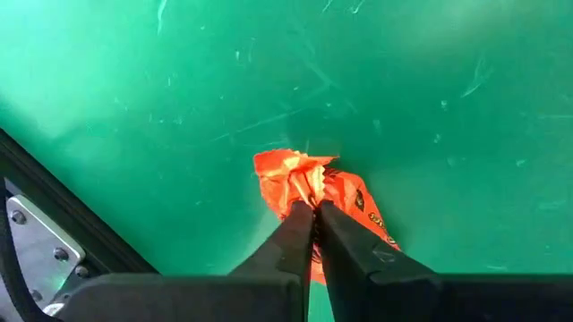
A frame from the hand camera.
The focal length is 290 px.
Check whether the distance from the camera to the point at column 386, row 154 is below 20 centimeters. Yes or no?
yes

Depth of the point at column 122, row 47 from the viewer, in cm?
Looks like 13.6 centimeters.

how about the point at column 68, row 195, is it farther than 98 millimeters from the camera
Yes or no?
yes

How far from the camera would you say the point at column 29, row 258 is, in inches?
Its depth is about 7.0 inches.

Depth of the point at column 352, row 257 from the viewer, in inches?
2.6 inches, roughly.

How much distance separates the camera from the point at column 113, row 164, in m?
0.164 meters, roughly.

